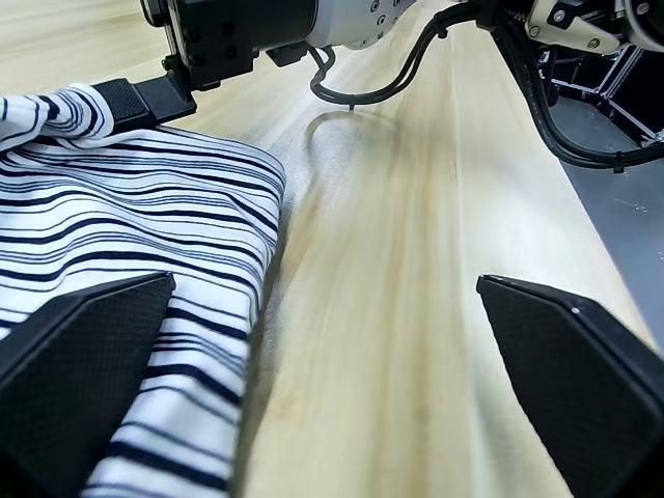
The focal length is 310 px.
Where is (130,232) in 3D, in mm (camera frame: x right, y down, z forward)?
(-82, -14, 126)

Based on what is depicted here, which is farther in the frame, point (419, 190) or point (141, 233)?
point (419, 190)

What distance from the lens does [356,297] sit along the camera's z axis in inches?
5.76

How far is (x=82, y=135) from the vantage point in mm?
149

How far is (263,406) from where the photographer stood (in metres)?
0.108

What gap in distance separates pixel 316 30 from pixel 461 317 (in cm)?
16.7

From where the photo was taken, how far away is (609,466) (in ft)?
0.168

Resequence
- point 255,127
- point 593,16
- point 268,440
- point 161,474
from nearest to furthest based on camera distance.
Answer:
point 161,474, point 268,440, point 593,16, point 255,127

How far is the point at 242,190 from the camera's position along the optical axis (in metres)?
0.154

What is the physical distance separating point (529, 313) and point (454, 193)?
0.543 feet

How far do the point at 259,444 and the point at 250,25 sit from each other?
6.74 inches

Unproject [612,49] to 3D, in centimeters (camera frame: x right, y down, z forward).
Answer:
(16.2, -12.7, 17.9)

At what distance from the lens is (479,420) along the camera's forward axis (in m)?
0.117

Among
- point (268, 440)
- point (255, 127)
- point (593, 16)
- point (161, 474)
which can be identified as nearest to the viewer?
point (161, 474)

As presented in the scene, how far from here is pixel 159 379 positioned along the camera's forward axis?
7.9 centimetres

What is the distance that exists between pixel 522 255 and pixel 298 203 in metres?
0.138

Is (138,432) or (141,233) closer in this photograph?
(138,432)

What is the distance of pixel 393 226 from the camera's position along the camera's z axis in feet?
0.619

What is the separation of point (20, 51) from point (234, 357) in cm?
39.8

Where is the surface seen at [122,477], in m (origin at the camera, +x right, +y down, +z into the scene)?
(-0.043, 0.042, 0.063)

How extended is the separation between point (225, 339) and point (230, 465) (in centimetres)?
3.7

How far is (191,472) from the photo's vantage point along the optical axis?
8.3 centimetres
